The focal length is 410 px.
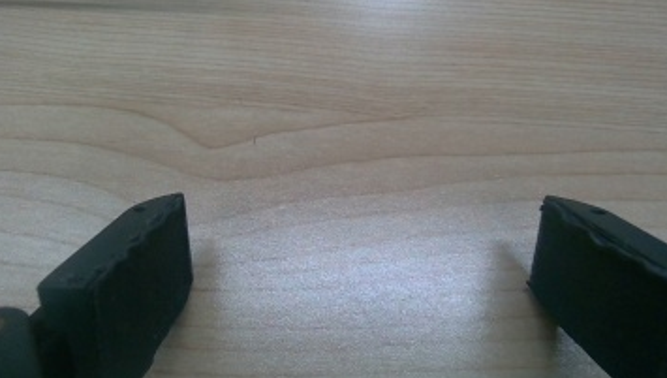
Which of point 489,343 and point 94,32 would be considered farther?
point 94,32

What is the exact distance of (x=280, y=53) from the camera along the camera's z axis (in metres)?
0.136

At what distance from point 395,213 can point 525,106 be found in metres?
0.059

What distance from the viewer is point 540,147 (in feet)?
0.410

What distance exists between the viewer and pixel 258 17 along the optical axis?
0.144 metres

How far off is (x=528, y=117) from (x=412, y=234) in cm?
5.7

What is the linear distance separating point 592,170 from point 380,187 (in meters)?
0.064

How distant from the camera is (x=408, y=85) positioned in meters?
0.135

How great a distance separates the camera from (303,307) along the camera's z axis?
100mm

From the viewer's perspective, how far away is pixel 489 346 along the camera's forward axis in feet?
0.317

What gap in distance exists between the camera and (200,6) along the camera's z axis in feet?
0.477

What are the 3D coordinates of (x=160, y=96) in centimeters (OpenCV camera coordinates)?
(-5.4, -2.9, 12.6)

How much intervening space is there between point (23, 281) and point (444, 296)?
4.13 inches

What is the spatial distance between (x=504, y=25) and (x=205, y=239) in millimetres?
128

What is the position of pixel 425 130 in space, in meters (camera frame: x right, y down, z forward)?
(0.028, -0.018, 0.127)

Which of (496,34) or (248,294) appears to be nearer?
(248,294)

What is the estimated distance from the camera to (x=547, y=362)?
9.5cm

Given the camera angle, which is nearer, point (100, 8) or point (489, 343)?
point (489, 343)

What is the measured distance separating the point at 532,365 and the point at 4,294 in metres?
0.127

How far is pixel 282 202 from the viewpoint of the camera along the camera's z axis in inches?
4.47

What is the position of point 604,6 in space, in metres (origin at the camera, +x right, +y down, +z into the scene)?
(0.103, -0.070, 0.157)
